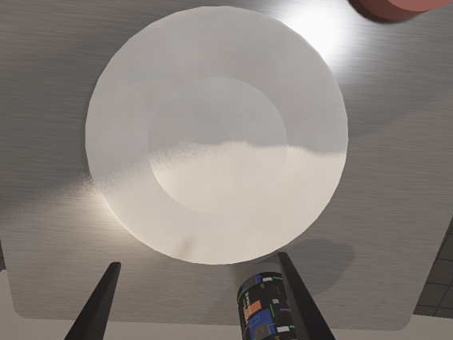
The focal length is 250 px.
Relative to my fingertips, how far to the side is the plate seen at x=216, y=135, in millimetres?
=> That's 15 mm to the right.
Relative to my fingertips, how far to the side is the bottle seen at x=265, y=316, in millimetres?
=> That's 54 mm to the right.
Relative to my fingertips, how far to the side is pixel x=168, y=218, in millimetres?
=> That's 34 mm to the left.
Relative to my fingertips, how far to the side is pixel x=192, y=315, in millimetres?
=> That's 17 mm to the left.
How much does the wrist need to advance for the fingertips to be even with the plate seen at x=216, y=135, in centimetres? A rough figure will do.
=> I'd say 12 cm.
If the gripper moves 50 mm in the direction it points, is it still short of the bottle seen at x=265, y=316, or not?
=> No.
